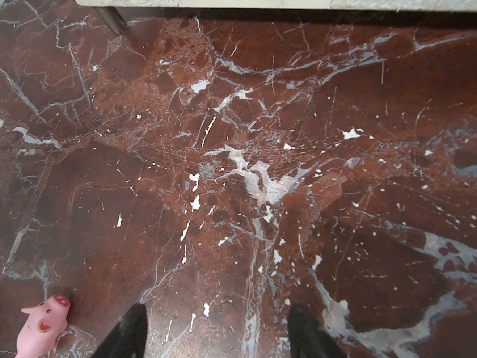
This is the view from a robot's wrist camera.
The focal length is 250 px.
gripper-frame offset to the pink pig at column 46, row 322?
Left: 14.2 cm, down: 11.3 cm, forward: 7.5 cm
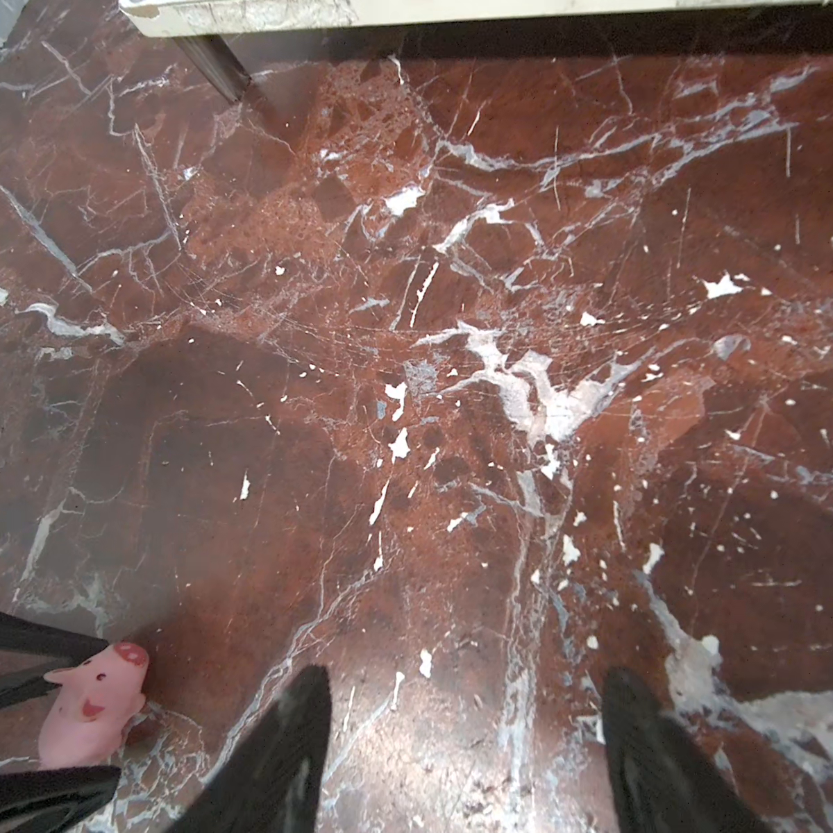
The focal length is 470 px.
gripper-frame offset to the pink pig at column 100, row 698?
Left: 14.7 cm, down: 9.8 cm, forward: 6.6 cm
